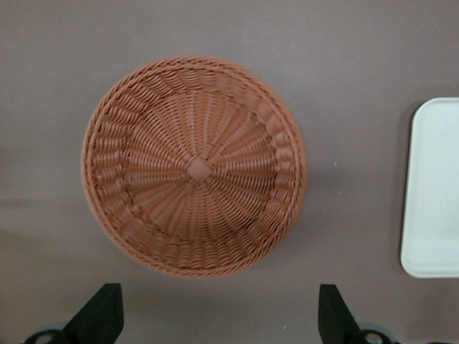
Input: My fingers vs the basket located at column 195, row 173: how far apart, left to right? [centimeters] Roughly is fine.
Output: 6 cm to the left
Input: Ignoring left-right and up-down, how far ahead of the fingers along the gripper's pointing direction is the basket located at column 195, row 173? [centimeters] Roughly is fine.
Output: 32 cm
